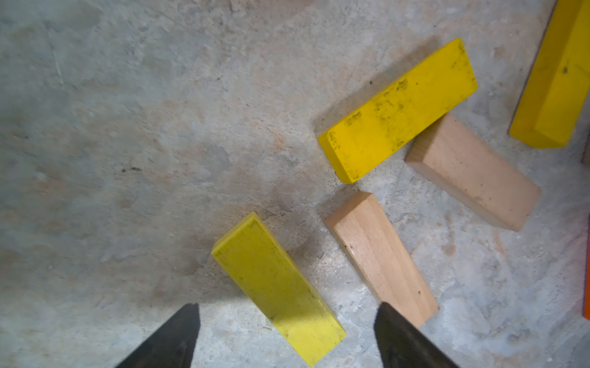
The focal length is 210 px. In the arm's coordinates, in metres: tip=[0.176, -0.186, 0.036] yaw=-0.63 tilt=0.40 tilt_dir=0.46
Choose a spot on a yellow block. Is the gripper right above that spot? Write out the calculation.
Yellow block: pixel (249, 252)
Going straight down, the gripper lands at: (281, 292)
Offset right in the picture ≈ -0.016 m
Offset up in the picture ≈ 0.023 m
Picture right, in the arm's axes = (cos(yaw), sin(yaw)) = (cos(-0.63), sin(-0.63)) = (0.808, -0.589)
Picture up, in the arm's axes = (-sin(yaw), cos(yaw)) = (0.589, 0.808)
Move = offset right * picture right + offset up * picture up = -0.016 * (0.808, -0.589) + 0.023 * (0.589, 0.808) = (0.001, 0.028) m
New position = tip + move = (0.176, -0.186) + (0.001, 0.028) = (0.177, -0.158) m
Length of the move = sqrt(0.001^2 + 0.028^2) = 0.028 m
Lined up (within 0.02 m)? 0.028 >= 0.02, so no
